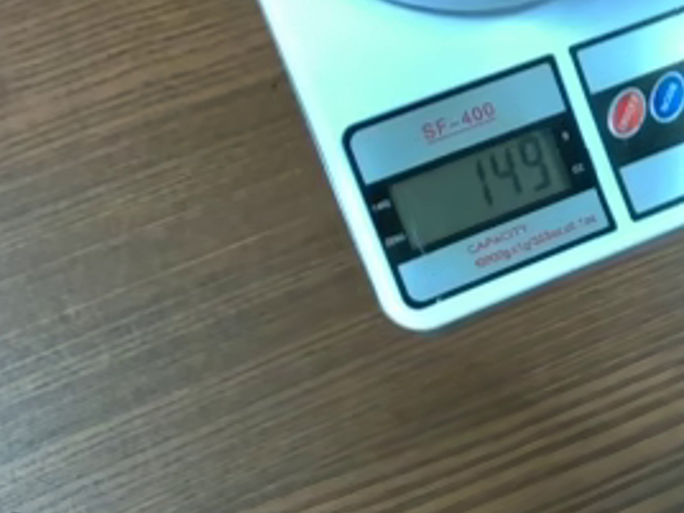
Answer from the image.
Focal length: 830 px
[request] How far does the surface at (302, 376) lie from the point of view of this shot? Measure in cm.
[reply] 24.8
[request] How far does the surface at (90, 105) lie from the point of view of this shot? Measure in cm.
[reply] 25.8
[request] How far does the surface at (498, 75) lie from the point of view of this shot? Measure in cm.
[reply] 23.9
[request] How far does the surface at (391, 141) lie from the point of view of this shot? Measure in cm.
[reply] 23.6
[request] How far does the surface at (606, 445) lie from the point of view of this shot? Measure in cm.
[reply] 24.7
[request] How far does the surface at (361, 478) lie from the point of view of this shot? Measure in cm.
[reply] 24.4
